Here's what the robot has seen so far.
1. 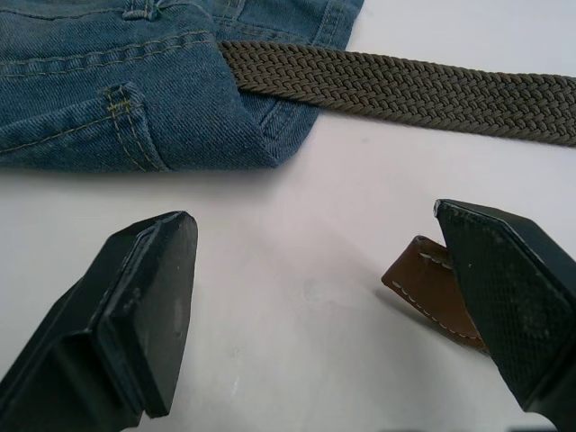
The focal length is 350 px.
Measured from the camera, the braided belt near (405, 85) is 17.3 centimeters away.
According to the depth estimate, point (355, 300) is 12.0 centimeters from the camera.
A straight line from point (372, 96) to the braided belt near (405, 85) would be 2.0 centimeters long.
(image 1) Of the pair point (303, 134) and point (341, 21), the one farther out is point (341, 21).
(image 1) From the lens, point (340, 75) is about 17.1 centimeters away.
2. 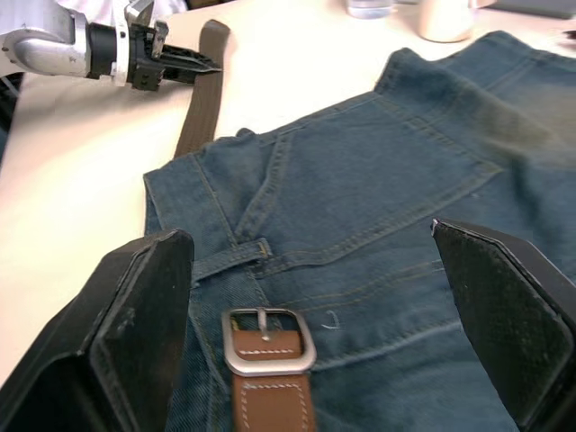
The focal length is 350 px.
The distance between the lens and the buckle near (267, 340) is 16.0 centimeters.
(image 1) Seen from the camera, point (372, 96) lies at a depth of 16.8 centimeters.
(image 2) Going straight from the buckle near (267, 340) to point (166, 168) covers 18.4 centimeters.
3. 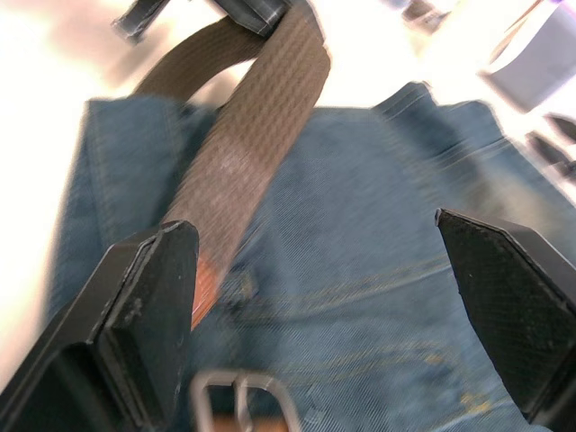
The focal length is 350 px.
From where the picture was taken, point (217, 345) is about 14.9 centimeters away.
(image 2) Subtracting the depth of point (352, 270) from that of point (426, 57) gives 22.1 centimeters.
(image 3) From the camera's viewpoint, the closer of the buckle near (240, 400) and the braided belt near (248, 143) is the buckle.
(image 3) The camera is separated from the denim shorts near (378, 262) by 22.1 centimeters.
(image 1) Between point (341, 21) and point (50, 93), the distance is 15.8 centimeters.
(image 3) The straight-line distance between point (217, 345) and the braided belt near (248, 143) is 9.4 centimeters.
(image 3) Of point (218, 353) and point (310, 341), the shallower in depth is point (218, 353).
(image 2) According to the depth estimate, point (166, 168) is 29.0 centimeters from the camera.
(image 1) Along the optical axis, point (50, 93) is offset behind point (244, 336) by 2.4 centimeters.
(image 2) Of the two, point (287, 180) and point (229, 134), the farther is point (229, 134).
